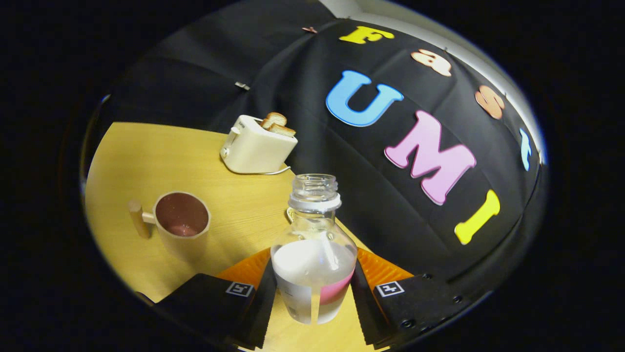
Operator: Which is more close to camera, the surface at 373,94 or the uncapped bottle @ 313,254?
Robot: The uncapped bottle @ 313,254
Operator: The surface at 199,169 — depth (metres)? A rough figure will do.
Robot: 0.35 metres
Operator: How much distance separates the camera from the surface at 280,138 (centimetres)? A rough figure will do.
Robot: 44 centimetres
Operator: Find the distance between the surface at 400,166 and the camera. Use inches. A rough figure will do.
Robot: 23 inches
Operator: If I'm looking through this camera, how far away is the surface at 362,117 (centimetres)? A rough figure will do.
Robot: 62 centimetres
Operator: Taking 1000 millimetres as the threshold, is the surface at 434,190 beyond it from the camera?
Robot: Nope
